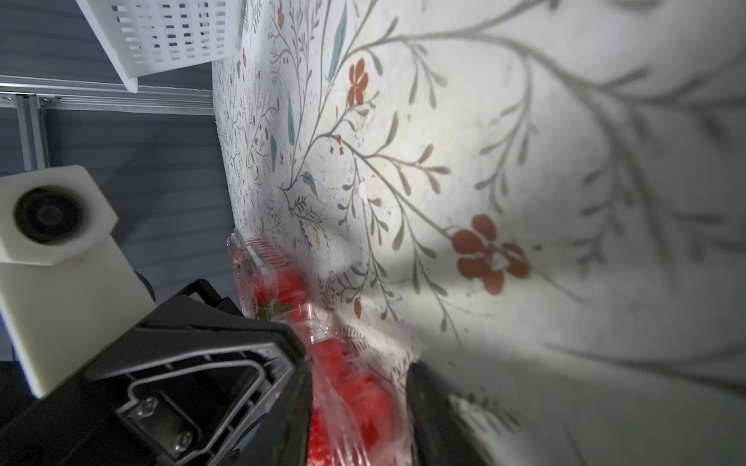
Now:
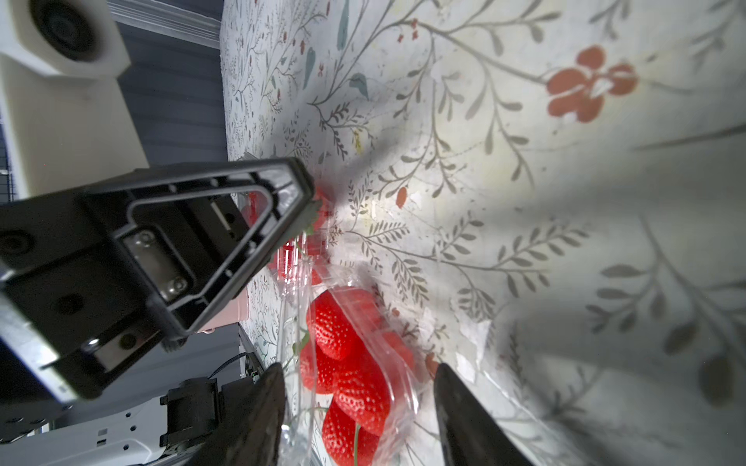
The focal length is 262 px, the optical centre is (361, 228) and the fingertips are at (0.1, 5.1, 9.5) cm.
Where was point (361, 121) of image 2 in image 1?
[316, 219]
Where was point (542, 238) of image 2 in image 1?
[478, 406]
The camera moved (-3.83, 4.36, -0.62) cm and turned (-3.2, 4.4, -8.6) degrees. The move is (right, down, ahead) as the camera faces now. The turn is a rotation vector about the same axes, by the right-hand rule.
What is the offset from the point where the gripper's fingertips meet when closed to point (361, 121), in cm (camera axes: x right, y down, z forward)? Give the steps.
Match in image 1: (316, 219)
Lens distortion: small, but non-square pixels can throw off triangulation
Estimated depth ≈ 16.5 cm
Right of the camera ≈ 0.0 cm
Down from the camera ≈ -6.3 cm
Offset = (right, down, depth) − fingertips = (0.0, -6.3, 16.5) − (0.1, 5.1, 9.5) = (-0.1, -11.4, 7.0) cm
Between the fingers? no
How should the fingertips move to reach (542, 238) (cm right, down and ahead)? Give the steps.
Match in image 1: (478, 406)
Lens distortion: small
With the camera's turn undone = (478, 406) rotated by (3.2, -4.4, 8.6) degrees = (426, 394)
Disparity in y = 394 − 238 = 156 px
Pixels from centre = 394 − 228 = 166 px
Depth = (focal length × move down − pixels from centre × move ahead) ÷ disparity = (262 × 4.36 − 166 × (-0.62)) ÷ 156 = (1142.32 − (-102.92)) ÷ 156 = 1245.24 ÷ 156 = 8.0 cm
Right of the camera = (x − centre x) × depth ÷ focal length = (542 − 361) × 8.0 ÷ 262 = 5.5 cm
Down from the camera = (y − centre y) × depth ÷ focal length = (238 − 228) × 8.0 ÷ 262 = 0.3 cm
Offset = (right, down, depth) − fingertips = (5.5, 0.3, 8.0) − (0.1, 5.1, 9.5) = (5.4, -4.8, -1.5) cm
Between the fingers? no
